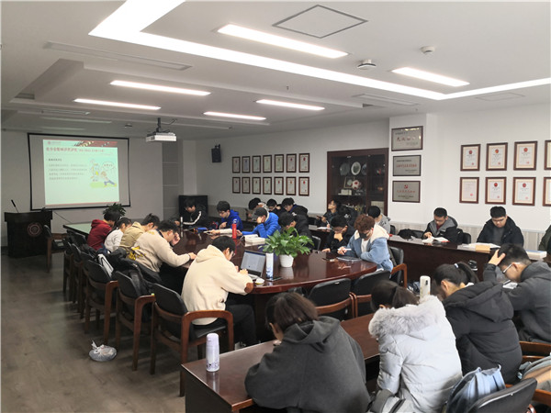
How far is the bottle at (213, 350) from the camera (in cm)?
206.2
